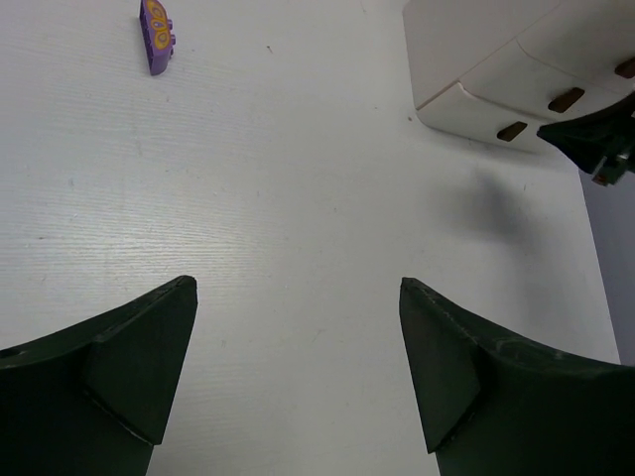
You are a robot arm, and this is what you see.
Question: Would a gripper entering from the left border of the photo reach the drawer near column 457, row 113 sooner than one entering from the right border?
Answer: No.

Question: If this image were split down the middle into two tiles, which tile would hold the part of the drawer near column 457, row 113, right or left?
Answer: Right.

